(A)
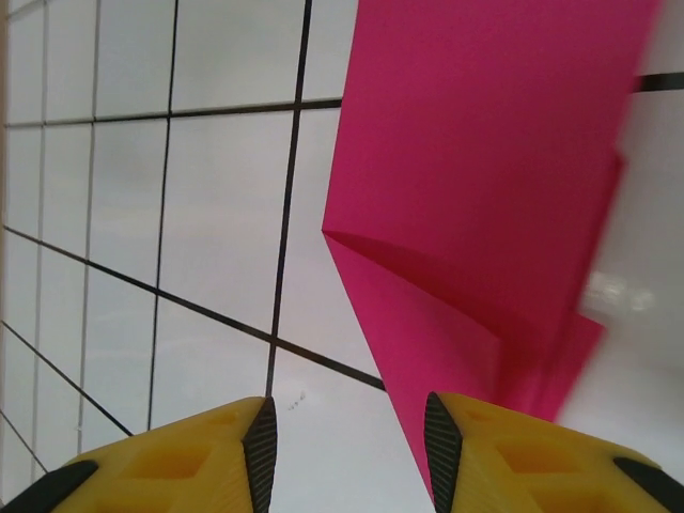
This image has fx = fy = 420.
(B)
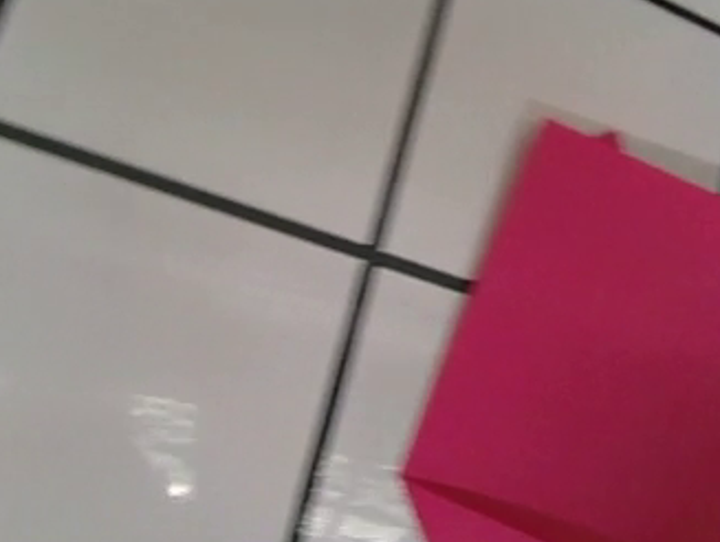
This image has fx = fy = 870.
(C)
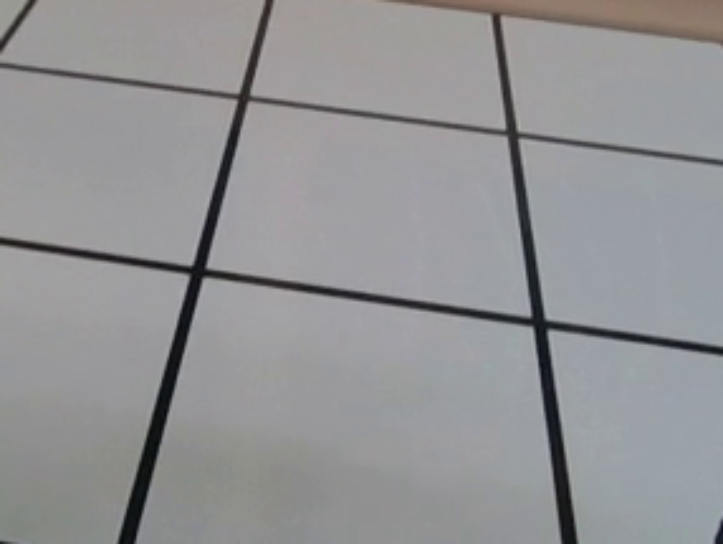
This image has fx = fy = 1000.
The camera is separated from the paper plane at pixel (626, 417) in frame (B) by 22.9 cm.
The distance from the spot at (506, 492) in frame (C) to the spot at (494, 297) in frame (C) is 7.0 cm.
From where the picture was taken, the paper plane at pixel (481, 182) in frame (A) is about 12.6 cm away.
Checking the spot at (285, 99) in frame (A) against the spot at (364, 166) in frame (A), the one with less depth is the spot at (364, 166) in frame (A).
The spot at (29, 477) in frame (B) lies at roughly 18.7 cm from the camera.
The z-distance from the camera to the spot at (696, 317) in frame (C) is 31.3 cm.
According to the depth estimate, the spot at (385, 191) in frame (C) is 34.0 cm from the camera.
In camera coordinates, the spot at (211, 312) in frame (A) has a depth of 21.4 cm.
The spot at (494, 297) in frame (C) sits 30.6 cm from the camera.
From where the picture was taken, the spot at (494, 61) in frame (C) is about 41.9 cm away.
